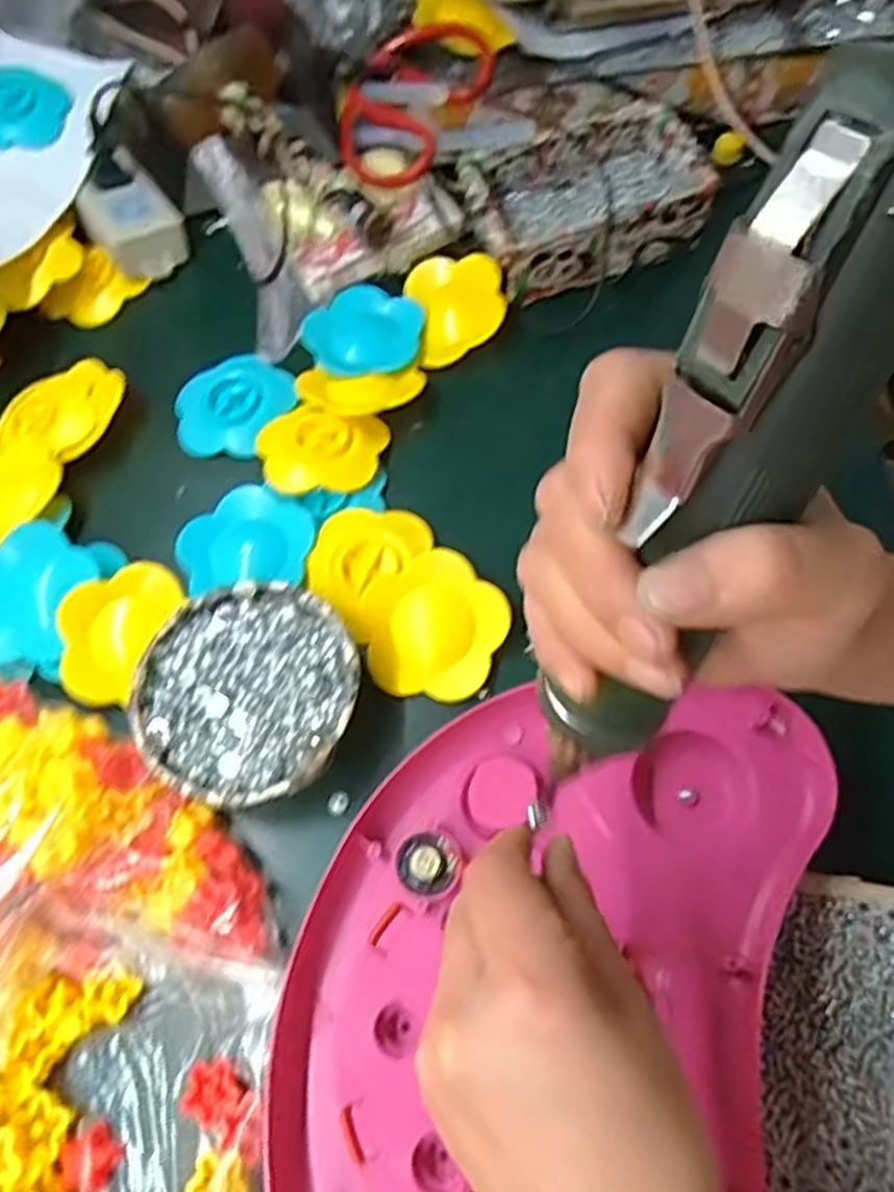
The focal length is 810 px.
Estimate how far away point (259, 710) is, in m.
0.402
